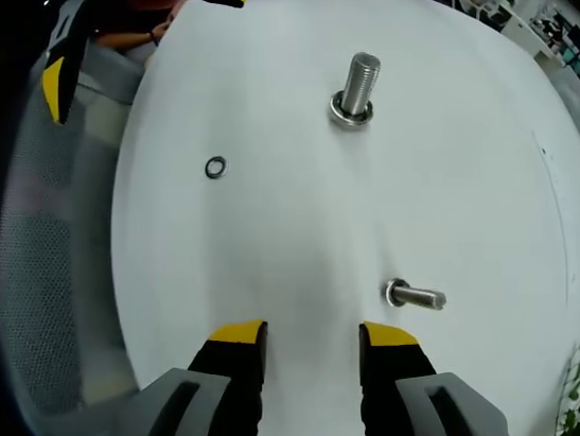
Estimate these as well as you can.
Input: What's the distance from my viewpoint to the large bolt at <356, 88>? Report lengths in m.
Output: About 0.131 m.
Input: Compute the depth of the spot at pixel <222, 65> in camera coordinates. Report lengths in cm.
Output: About 19.8 cm.
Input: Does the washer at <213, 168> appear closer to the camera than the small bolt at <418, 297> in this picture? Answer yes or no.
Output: No.
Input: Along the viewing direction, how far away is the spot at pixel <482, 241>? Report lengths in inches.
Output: About 5.7 in.
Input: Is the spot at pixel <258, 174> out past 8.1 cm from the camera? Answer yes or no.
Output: Yes.
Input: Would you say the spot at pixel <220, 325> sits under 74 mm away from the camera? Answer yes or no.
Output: No.
